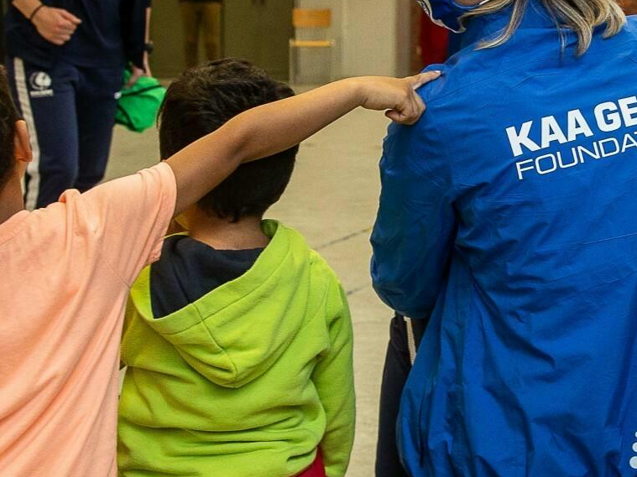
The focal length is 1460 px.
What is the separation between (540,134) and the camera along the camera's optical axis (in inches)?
68.4

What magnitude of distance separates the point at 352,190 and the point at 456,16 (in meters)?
5.67

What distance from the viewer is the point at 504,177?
1735 mm

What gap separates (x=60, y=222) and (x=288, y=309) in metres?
0.30

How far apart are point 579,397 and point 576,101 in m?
0.36

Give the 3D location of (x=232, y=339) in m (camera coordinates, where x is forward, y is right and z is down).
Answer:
(1.71, -0.10, 0.12)

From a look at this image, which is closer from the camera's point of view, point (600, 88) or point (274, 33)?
point (600, 88)

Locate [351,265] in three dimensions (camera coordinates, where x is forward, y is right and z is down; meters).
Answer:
(5.42, 0.12, 0.10)

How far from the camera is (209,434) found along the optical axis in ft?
5.79

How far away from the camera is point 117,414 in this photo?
1796 millimetres

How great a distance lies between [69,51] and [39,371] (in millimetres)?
2973

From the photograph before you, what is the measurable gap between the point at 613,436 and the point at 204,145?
61 cm

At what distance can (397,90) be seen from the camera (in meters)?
1.73

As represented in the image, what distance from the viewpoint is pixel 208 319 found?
170 centimetres

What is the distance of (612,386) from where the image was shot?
1.75 metres

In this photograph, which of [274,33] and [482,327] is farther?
[274,33]

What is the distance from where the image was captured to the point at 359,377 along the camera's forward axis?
12.6ft

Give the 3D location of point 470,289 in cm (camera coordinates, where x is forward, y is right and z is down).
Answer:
(183, 19, 6)

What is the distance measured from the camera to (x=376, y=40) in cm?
1551

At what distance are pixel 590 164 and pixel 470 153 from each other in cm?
15
